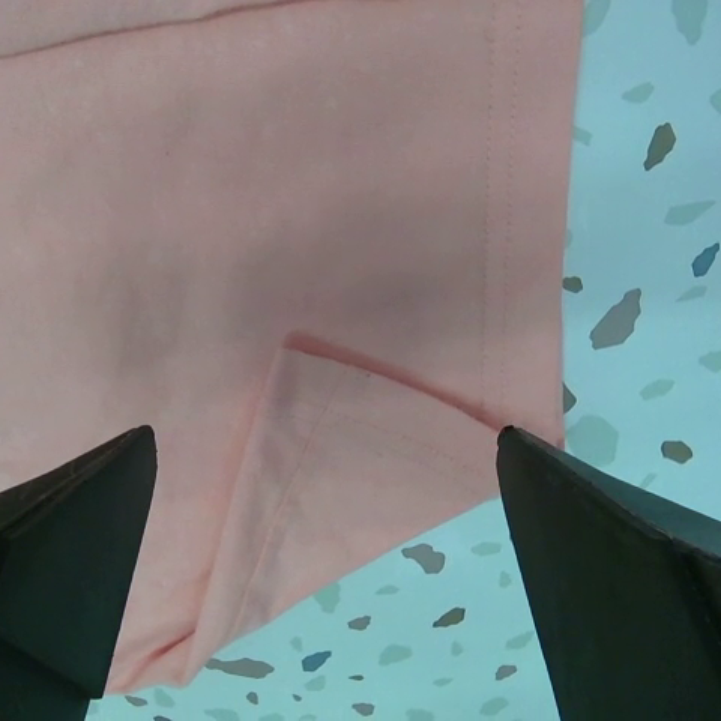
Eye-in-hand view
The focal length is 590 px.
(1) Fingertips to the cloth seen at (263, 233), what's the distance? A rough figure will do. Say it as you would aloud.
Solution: Seven centimetres.
